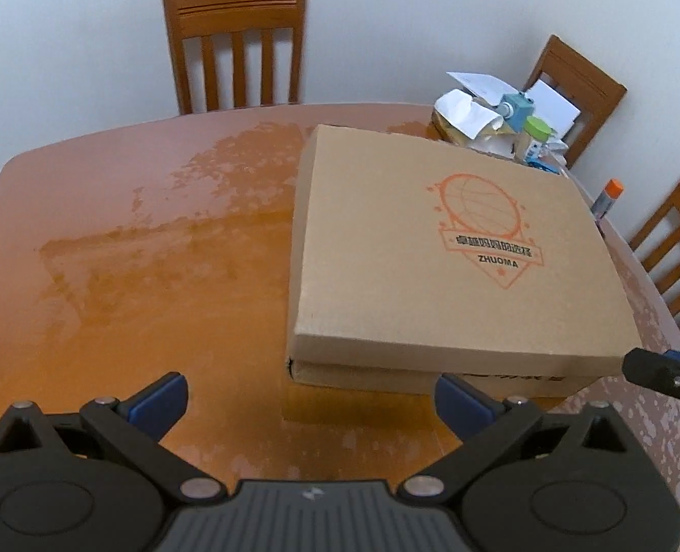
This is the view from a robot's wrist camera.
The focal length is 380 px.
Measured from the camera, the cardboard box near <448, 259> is 26.3 cm away.
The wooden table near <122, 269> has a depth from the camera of 34.3 cm.
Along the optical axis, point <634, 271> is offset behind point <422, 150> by 13.1 cm.
